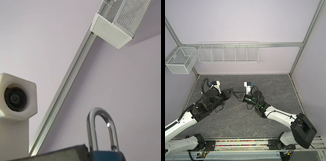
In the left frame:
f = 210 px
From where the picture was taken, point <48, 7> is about 67.3 cm away.
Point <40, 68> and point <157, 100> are 37.3 cm apart.
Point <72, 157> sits 9.9 cm from the camera.
